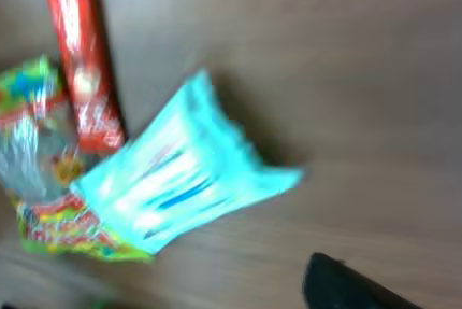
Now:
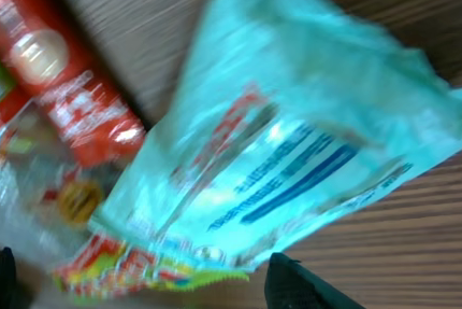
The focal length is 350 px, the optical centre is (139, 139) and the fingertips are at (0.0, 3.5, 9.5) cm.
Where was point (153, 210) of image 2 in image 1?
[112, 185]
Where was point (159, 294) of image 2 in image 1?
[88, 262]
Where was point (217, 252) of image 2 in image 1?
[139, 224]
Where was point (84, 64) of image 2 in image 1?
[106, 92]
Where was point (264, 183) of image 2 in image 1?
[173, 186]
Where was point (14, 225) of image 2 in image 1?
[22, 170]
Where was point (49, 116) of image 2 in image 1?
[77, 115]
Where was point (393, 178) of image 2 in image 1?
[225, 204]
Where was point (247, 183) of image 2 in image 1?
[165, 183]
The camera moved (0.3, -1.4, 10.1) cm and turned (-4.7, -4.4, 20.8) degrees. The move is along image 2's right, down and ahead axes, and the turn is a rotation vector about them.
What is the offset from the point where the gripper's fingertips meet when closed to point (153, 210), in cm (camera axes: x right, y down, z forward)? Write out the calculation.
In image 1: (112, 185)
Lens distortion: small
Without the rotation = (112, 185) rotated by (4.7, 4.4, -20.8) degrees = (151, 158)
Disparity in y = 158 - 210 = -52 px
Pixels from centre = 158 - 139 = 19 px
Depth = (focal length * move down - pixels from centre * move ahead) / disparity = (350 * (-1.4) - 19 * 10.1) / (-52) = (-490 - 191.9) / (-52) = -681.9 / (-52) = 13.1 cm
Right of the camera = (x - centre x) * depth / focal length = (153 - 139) * 13.1 / 350 = 0.5 cm
Down from the camera = (y - centre y) * depth / focal length = (210 - 139) * 13.1 / 350 = 2.7 cm
From the fingertips = (right, down, depth) - fingertips = (0.5, 2.7, 13.1) - (0.0, 3.5, 9.5) = (0.5, -0.8, 3.6) cm
If I closed now, would that point be between the fingertips? no
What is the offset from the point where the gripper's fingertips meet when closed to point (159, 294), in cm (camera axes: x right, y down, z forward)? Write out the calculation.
In image 1: (88, 262)
Lens distortion: small
Without the rotation = (88, 262) rotated by (4.7, 4.4, -20.8) degrees = (156, 236)
Disparity in y = 236 - 294 = -58 px
Pixels from centre = 236 - 139 = 97 px
Depth = (focal length * move down - pixels from centre * move ahead) / disparity = (350 * (-1.4) - 97 * 10.1) / (-58) = (-490 - 979.7) / (-58) = -1469.7 / (-58) = 25.3 cm
Right of the camera = (x - centre x) * depth / focal length = (159 - 139) * 25.3 / 350 = 1.4 cm
Down from the camera = (y - centre y) * depth / focal length = (294 - 139) * 25.3 / 350 = 11.2 cm
From the fingertips = (right, down, depth) - fingertips = (1.4, 11.2, 25.3) - (0.0, 3.5, 9.5) = (1.4, 7.7, 15.8) cm
If I closed now, would that point be between the fingertips? no
